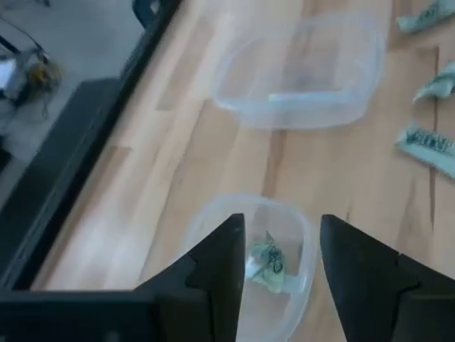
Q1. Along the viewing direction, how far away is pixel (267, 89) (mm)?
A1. roughly 319 mm

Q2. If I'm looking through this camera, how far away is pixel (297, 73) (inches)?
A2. roughly 12.2 in

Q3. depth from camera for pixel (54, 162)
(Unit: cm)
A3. roughly 203.5 cm

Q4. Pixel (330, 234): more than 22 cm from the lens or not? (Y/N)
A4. N

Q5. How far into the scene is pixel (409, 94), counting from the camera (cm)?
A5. roughly 24.2 cm

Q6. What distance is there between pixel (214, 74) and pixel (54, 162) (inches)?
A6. roughly 77.9 in

